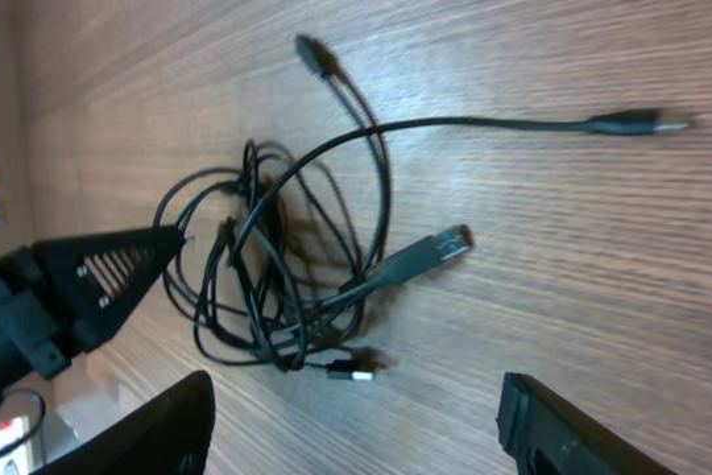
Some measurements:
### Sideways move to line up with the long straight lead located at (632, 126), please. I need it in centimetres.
9.3 centimetres to the right

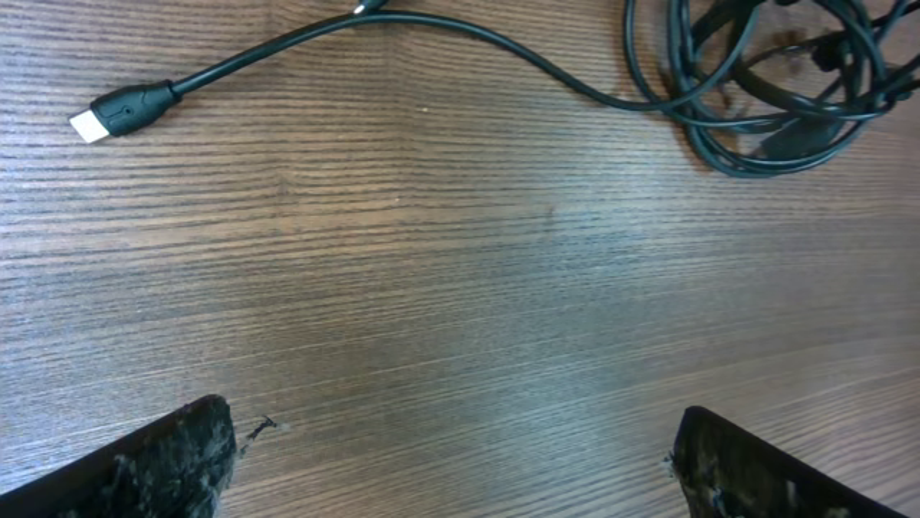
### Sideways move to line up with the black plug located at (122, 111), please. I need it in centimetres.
8.9 centimetres to the left

